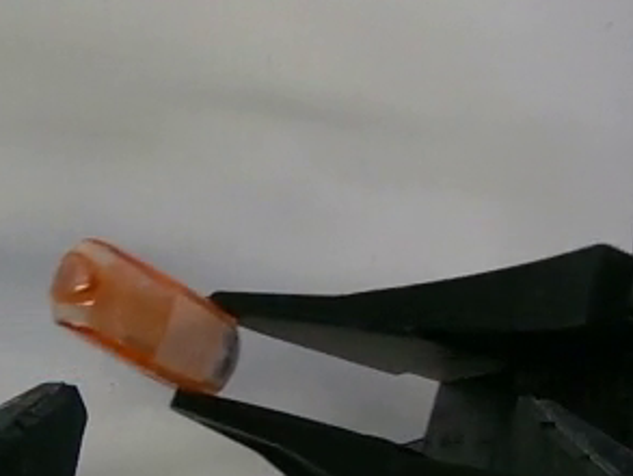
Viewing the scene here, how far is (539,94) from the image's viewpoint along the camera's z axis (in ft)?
2.203

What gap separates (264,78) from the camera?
1.531 ft

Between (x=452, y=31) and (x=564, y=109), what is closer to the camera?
(x=452, y=31)

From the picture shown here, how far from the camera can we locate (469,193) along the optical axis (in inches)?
24.50

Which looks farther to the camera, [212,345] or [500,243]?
[500,243]

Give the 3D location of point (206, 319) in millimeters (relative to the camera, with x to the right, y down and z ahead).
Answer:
(-29, 22, 225)

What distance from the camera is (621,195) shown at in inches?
31.74

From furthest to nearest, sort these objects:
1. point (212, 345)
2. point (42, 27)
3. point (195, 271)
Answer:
point (195, 271)
point (42, 27)
point (212, 345)

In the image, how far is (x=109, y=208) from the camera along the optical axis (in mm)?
407

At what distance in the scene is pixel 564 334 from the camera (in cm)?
18.9

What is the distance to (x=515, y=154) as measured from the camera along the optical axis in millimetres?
658

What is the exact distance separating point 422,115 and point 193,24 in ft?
0.635

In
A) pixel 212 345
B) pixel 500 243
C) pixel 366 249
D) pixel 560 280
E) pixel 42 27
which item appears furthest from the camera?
pixel 500 243

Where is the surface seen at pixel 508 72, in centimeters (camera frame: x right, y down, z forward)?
(14.2, -12.1, 63.6)

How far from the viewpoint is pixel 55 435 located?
0.449 feet

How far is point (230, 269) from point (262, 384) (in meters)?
0.076

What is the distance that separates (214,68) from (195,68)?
13mm

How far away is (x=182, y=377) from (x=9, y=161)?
188 mm

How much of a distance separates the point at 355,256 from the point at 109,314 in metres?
0.352

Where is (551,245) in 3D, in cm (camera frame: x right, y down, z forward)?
(20.1, 0.7, 72.3)

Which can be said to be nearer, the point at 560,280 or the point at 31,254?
the point at 560,280

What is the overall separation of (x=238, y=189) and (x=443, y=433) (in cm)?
24.9

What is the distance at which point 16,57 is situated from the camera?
14.40 inches
